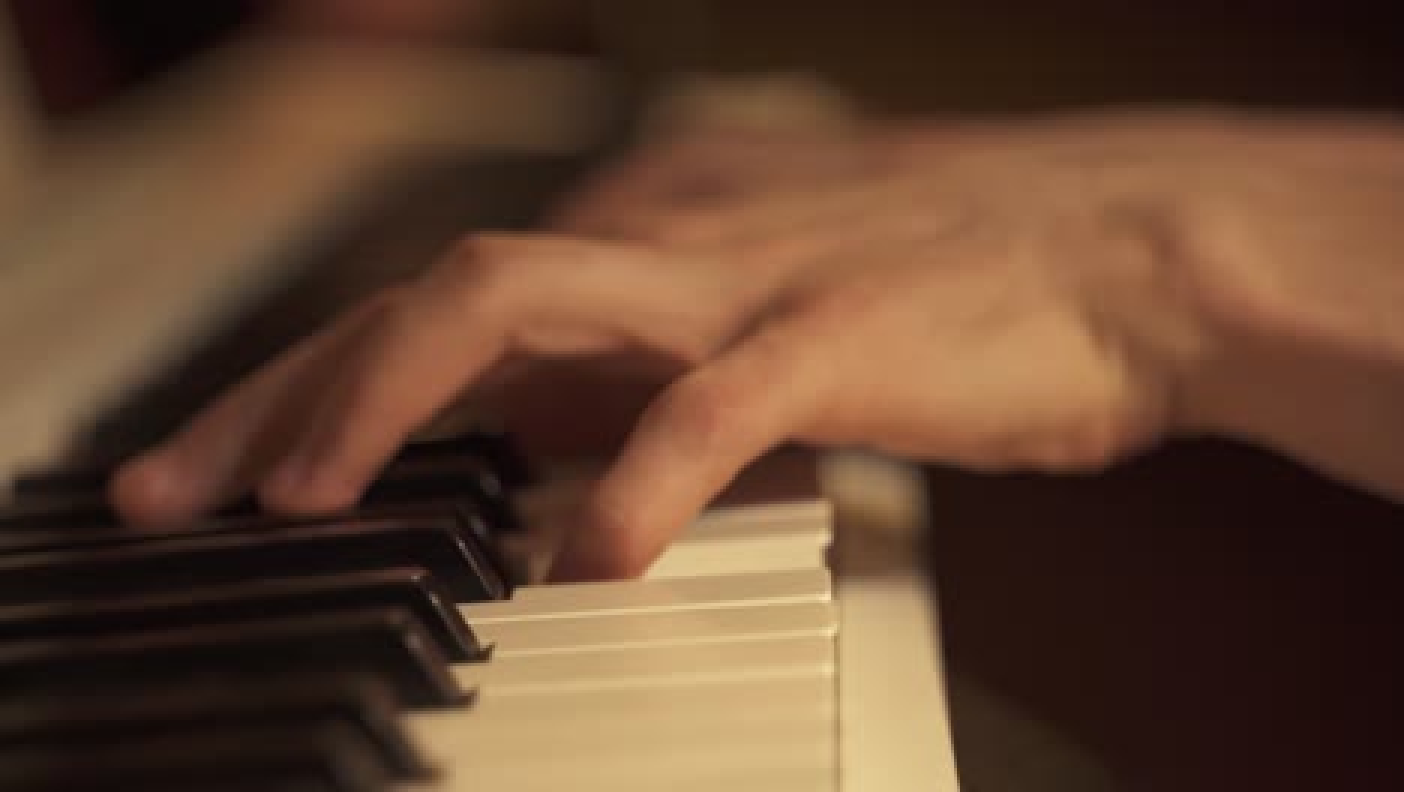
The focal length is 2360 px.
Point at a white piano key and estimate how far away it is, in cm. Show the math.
Position in the image: (631, 706)
Edge pixels: (409, 721), (835, 694)
Size in pixels = sqrt((835 - 409)**2 + (721 - 694)**2) = 427 px
True size ~ 5.0 cm
Distance from the camera = focal length * true size / size in pixels = 2360 * 5.0 / 427 = 27.6 cm
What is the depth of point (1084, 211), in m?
0.380
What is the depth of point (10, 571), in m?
0.311
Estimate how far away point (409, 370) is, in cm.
32.3
